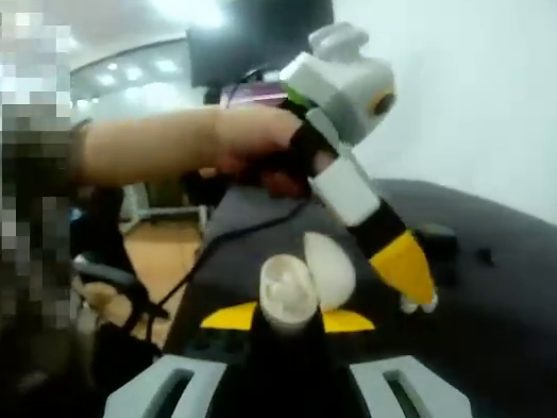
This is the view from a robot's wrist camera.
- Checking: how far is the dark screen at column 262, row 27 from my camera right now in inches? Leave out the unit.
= 23.3
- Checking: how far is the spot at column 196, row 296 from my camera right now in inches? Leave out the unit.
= 6.0
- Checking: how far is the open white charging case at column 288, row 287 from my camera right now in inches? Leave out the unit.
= 3.9
